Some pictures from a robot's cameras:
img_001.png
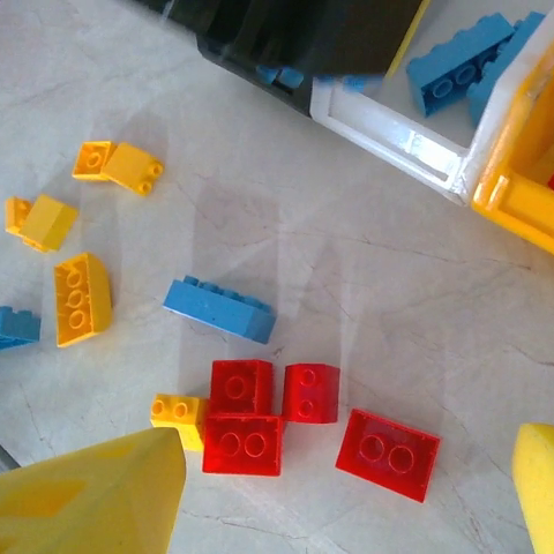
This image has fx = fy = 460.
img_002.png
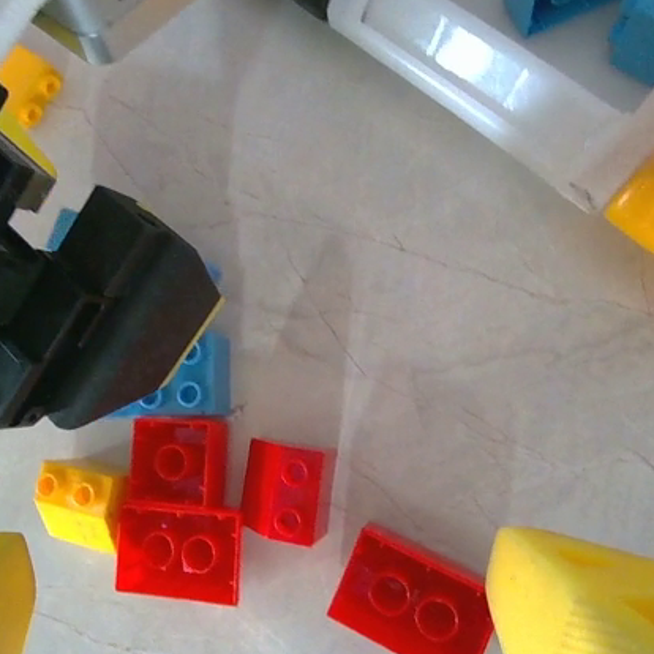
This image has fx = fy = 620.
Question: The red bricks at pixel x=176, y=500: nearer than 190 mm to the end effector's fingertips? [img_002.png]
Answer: Yes.

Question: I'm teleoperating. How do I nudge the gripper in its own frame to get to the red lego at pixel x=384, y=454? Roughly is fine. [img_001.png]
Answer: 21 mm to the right, 110 mm down, 100 mm forward.

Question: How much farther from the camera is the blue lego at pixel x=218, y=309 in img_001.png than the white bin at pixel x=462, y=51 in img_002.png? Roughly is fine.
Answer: 71 mm.

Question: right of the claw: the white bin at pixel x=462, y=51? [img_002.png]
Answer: Yes.

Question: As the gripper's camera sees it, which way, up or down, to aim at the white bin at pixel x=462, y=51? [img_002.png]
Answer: Up.

